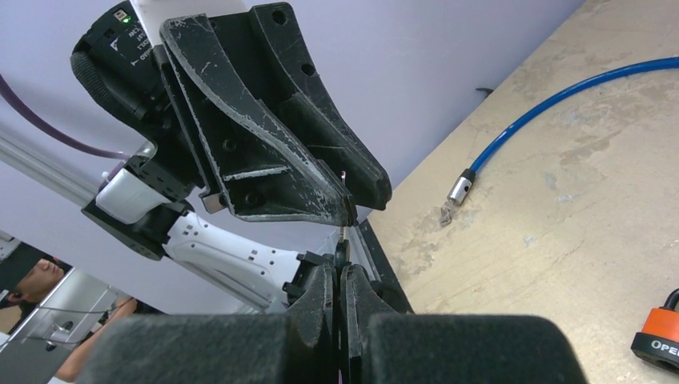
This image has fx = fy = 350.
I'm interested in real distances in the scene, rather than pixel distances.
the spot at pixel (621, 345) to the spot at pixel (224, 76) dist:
0.375 m.
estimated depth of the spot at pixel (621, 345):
0.299 m.
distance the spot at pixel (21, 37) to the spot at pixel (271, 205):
0.672 m.
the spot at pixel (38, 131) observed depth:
0.621 m.
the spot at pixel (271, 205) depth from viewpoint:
0.176 m.
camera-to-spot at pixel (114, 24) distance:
0.210 m.
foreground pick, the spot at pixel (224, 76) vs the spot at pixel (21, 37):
The spot at pixel (224, 76).
